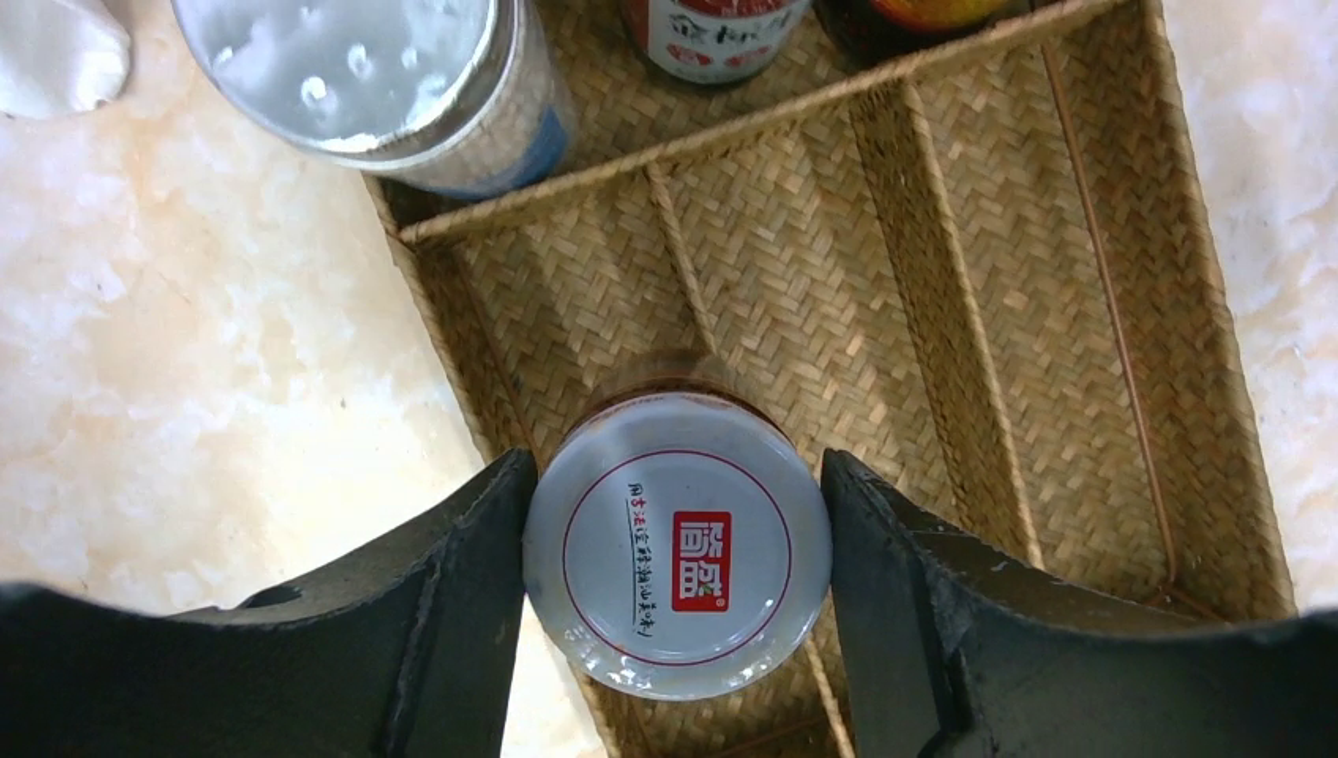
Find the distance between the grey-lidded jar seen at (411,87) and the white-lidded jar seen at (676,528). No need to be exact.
92mm
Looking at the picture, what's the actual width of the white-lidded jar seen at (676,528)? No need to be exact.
59mm
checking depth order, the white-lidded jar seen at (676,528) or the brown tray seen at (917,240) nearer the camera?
the white-lidded jar
